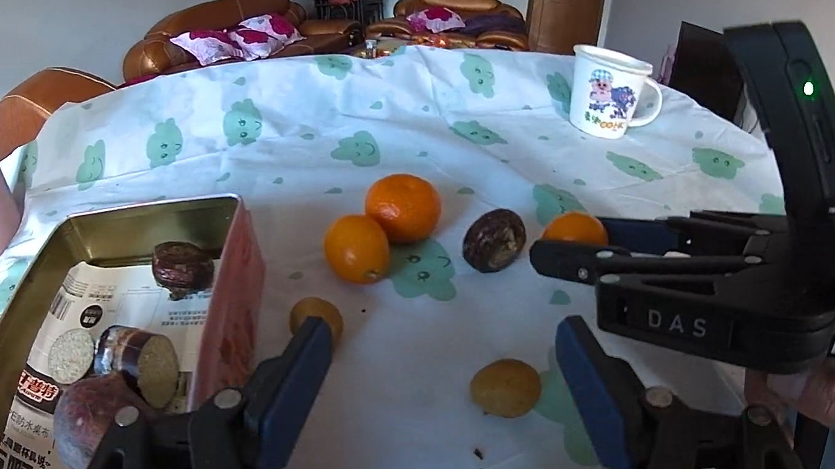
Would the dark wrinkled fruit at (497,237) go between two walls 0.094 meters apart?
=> Yes.
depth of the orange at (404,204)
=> 22.2 centimeters.
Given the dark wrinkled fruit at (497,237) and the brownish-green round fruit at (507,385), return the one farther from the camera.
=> The dark wrinkled fruit.
